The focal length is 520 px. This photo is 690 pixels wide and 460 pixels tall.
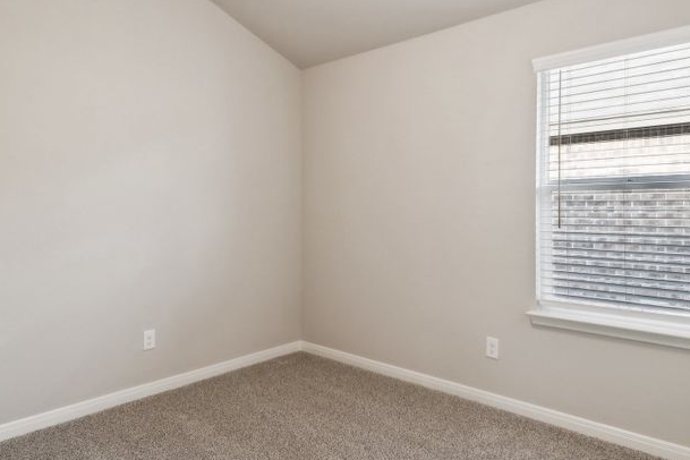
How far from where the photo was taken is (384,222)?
362 centimetres

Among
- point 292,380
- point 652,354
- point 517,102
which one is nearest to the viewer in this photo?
point 652,354

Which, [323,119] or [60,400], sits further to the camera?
[323,119]

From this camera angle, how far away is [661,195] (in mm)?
2443

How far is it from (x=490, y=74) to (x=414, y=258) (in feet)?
4.09

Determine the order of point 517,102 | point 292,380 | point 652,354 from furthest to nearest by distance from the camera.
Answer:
point 292,380, point 517,102, point 652,354

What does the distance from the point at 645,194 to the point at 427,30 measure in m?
1.61

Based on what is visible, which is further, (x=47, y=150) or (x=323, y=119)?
(x=323, y=119)

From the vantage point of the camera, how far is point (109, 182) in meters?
3.05

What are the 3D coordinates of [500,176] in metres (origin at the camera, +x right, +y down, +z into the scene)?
(0.89, -0.31, 2.98)

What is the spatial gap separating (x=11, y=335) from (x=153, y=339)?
792 millimetres

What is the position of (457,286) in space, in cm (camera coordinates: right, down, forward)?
(69, 34, 322)

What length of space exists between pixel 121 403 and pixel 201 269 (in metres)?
0.93

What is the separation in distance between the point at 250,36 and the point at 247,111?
55cm

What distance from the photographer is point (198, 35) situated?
11.3ft

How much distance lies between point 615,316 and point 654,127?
3.07 ft

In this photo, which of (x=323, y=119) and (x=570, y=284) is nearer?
(x=570, y=284)

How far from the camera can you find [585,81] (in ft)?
8.71

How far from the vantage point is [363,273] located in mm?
3779

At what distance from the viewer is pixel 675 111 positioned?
93.8 inches

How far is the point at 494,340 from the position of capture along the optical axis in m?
3.05

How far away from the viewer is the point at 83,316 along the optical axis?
2989 mm

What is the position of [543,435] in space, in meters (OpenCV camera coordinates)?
(1.01, 1.04, 2.69)
